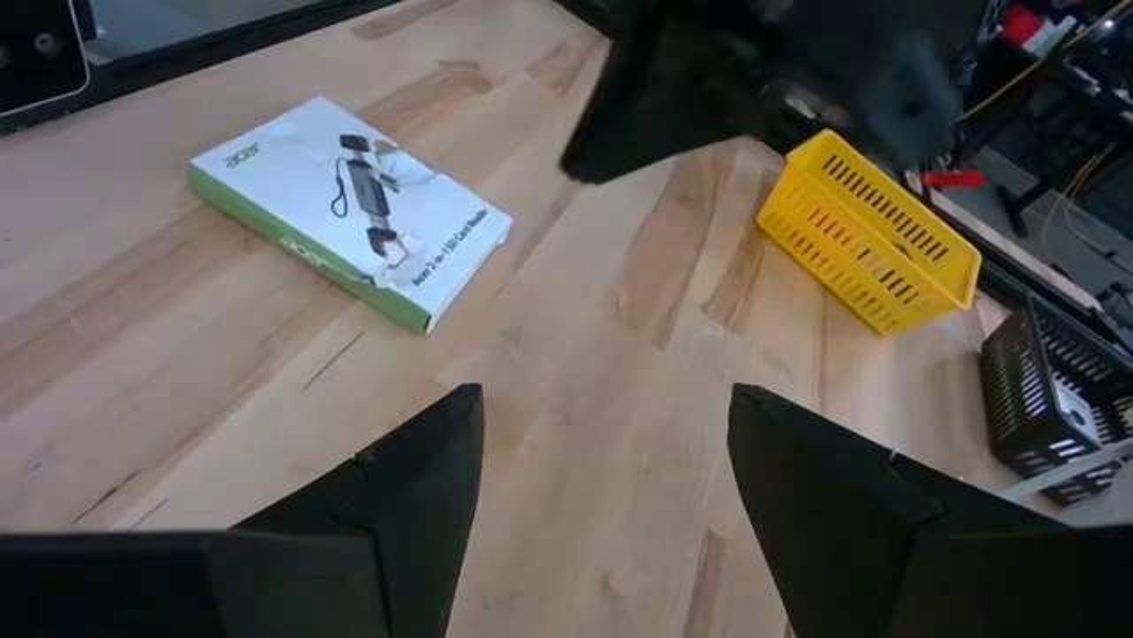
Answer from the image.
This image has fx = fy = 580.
What's the grasp width for the box located at (312, 178)?
Answer:
113 millimeters
